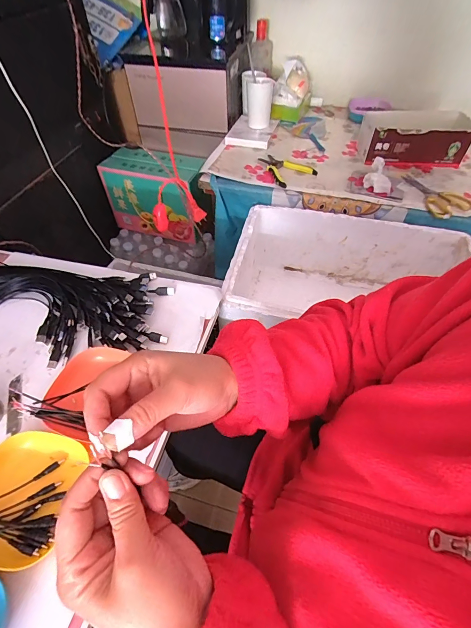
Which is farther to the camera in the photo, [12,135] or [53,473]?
[12,135]

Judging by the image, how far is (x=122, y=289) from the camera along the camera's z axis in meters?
0.600

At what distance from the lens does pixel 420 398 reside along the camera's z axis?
23.0 cm

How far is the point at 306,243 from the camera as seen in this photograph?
2.852 ft

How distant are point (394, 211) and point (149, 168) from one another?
72.0cm

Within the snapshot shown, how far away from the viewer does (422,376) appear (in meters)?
0.238

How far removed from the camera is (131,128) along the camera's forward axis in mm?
1112

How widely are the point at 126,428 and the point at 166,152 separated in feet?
3.454

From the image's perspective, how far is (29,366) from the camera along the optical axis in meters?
0.529

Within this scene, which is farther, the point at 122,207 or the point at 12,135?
the point at 122,207

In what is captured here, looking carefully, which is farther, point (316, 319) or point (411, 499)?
point (316, 319)

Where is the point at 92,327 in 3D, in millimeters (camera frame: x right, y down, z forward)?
(-242, 22, 551)

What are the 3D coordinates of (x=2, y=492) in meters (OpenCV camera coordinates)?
(-0.285, 0.219, 0.399)

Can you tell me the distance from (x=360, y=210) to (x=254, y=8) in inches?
27.65

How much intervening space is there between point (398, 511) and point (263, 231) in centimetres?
74.7

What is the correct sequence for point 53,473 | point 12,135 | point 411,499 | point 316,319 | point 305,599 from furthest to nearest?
point 12,135 → point 53,473 → point 316,319 → point 305,599 → point 411,499

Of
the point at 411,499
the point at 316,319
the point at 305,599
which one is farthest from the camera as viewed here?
the point at 316,319

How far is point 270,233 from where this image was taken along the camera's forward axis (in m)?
0.868

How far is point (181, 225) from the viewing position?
1101mm

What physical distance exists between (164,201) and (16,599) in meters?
0.960

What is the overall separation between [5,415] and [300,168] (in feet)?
2.763

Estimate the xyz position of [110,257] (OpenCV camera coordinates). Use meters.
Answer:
(-0.424, -0.192, 1.108)

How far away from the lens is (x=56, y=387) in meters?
0.502
